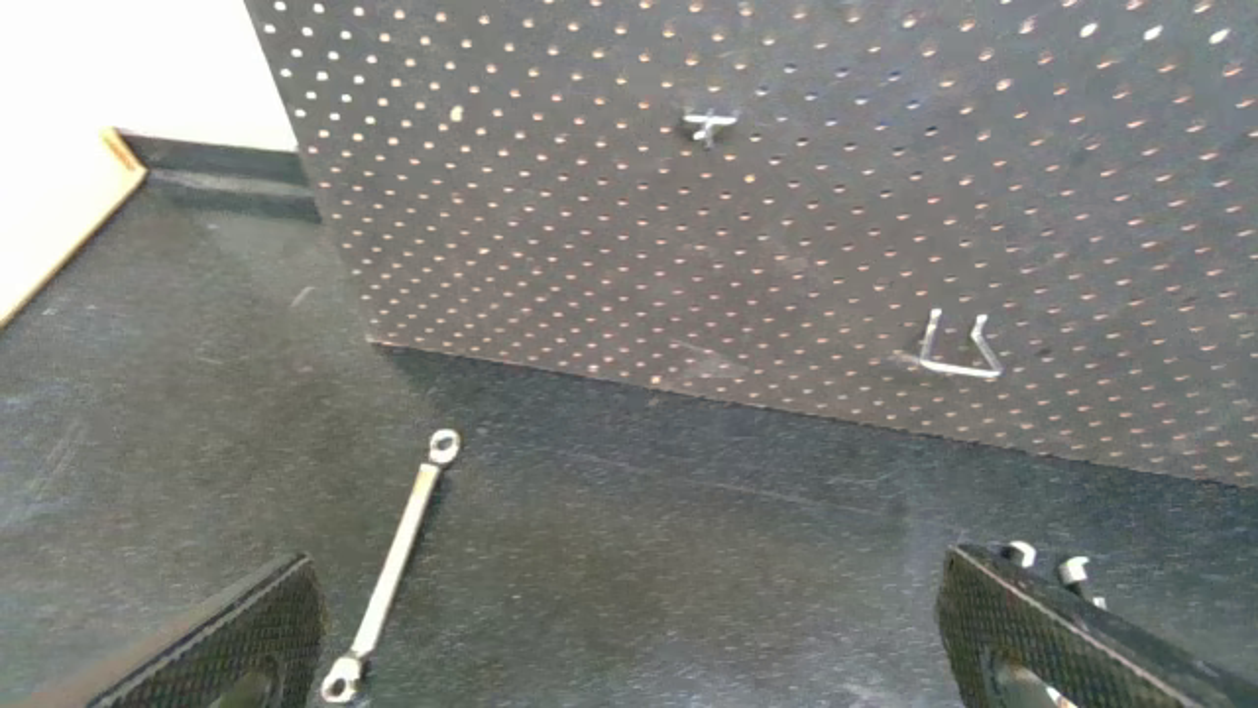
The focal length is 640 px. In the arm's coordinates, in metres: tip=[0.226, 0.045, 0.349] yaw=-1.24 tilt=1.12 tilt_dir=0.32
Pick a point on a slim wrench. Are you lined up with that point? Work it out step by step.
Slim wrench: pixel (400, 567)
Where the gripper would land if lowered straight down: below the picture
Gap right in the picture ≈ -0.167 m
Gap up in the picture ≈ 0.112 m
Picture right, in the arm's axes = (cos(yaw), sin(yaw)) = (cos(-1.24), sin(-1.24)) = (0.325, -0.946)
Picture up, in the arm's axes = (-sin(yaw), cos(yaw)) = (0.946, 0.325)
Move = gap right · picture right + gap up · picture up = -0.167 · (0.325, -0.946) + 0.112 · (0.946, 0.325) = (0.052, 0.194) m
New position = tip + move = (0.226, 0.045) + (0.052, 0.194) = (0.278, 0.239) m
Length of the move = √(0.052² + 0.194²) = 0.201 m
Lined up (within 0.02 m)? 0.201 ≥ 0.02, so no
